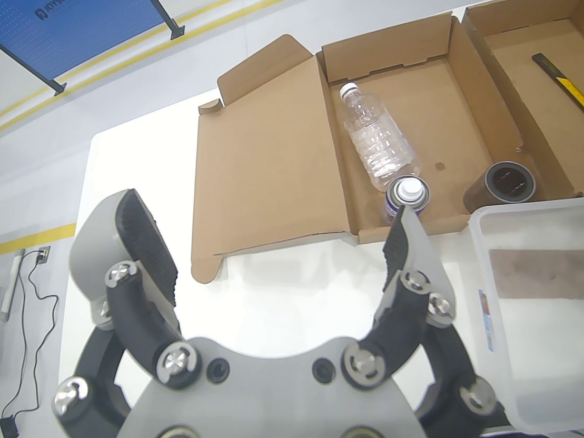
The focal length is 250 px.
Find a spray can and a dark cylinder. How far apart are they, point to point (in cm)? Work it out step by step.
Spray can: pixel (405, 190), depth ≈ 26.1 cm
Dark cylinder: pixel (506, 182), depth ≈ 27.5 cm
Difference in the image plane ≈ 12.9 cm
Depth difference = 27.5 − 26.1 = 1.4 cm
Total distance = √(difference in the image plane² + depth difference²) = √(12.9² + 1.4²) = 13.0 cm
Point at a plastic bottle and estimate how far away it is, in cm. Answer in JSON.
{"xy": [387, 155], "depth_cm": 33.5}
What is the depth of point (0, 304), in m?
1.490
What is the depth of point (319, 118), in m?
0.379
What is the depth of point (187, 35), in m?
2.135
